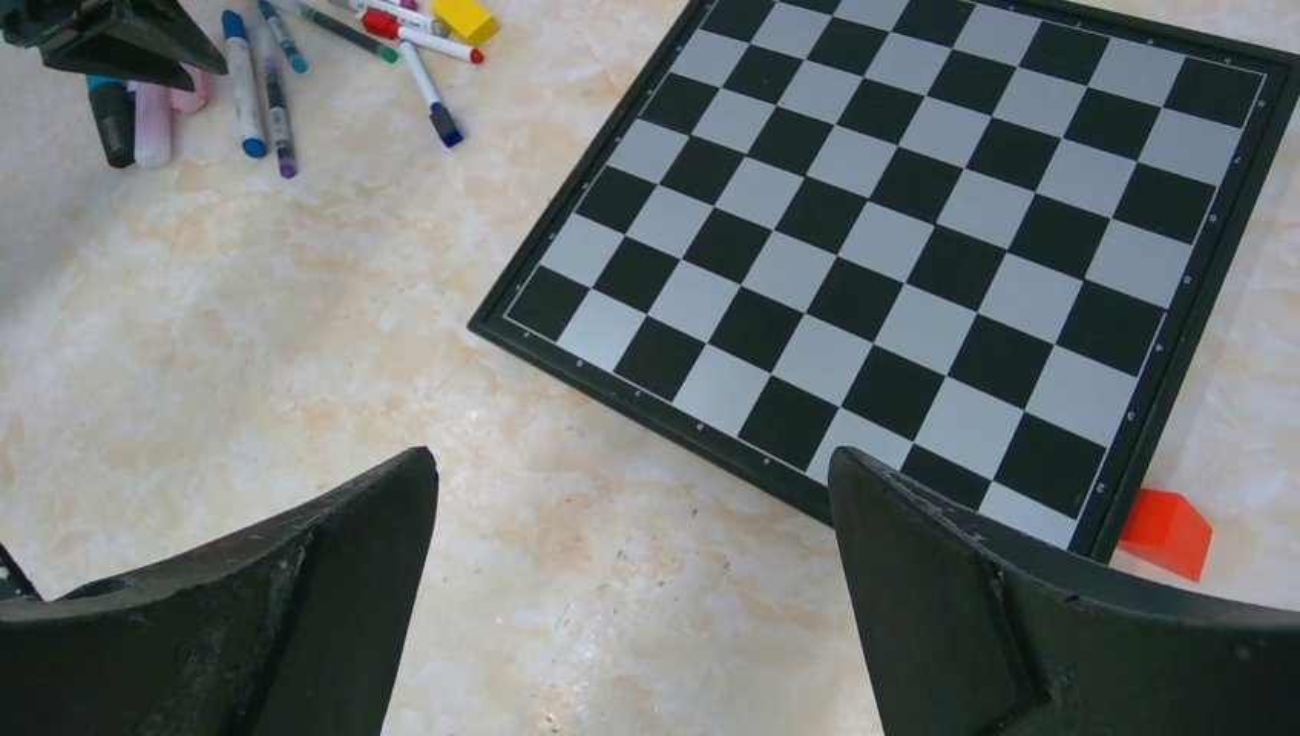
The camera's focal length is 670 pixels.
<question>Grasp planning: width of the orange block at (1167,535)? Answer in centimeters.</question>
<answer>Approximately 3.7 centimeters.</answer>
